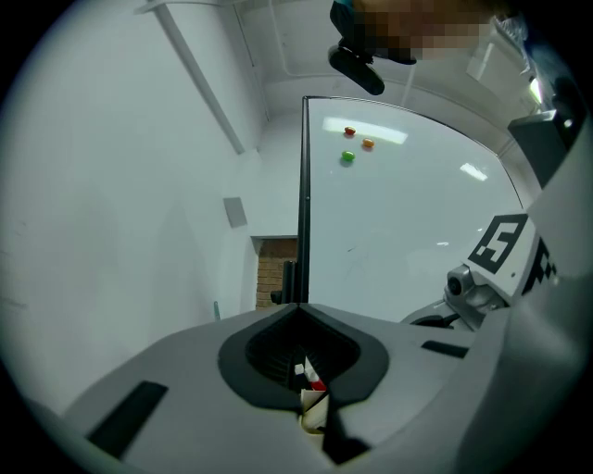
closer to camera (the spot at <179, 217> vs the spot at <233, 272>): spot at <179, 217>
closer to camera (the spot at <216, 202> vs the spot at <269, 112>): spot at <216, 202>
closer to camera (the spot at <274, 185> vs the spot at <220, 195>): spot at <220, 195>
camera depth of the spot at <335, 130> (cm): 30
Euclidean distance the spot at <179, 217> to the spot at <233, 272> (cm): 50
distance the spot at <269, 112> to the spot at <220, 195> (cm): 144
